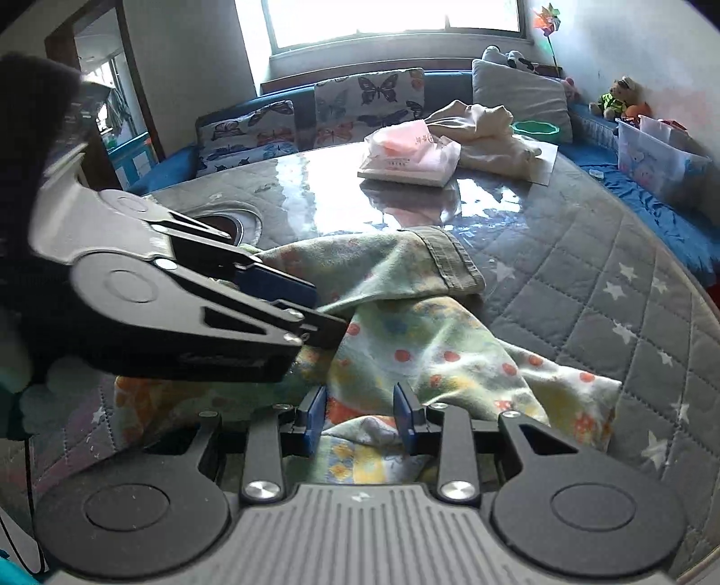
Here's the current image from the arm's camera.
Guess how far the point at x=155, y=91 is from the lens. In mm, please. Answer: 1622 mm
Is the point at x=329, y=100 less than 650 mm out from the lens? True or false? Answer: False
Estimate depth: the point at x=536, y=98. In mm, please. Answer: 1446 mm
